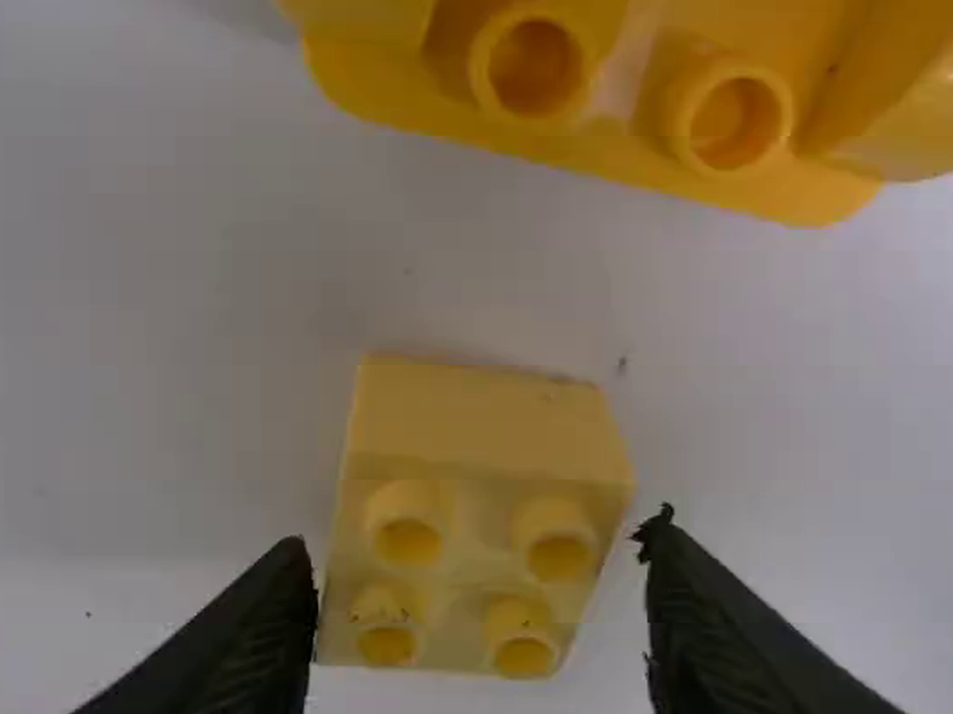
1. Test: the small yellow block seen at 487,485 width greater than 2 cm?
Yes
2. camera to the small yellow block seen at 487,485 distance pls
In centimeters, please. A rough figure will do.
8
